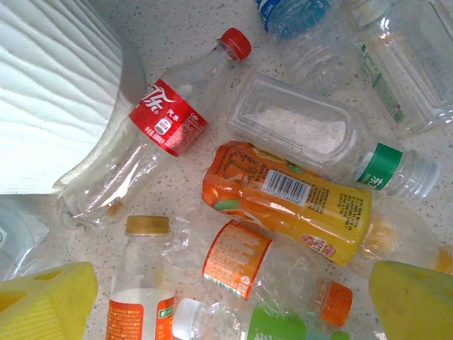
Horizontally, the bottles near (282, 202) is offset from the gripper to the right.
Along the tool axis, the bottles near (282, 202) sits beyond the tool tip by 10.7 cm.
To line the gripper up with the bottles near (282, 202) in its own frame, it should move 3.9 cm right and 3.8 cm down.
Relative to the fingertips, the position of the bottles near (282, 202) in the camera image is higher.
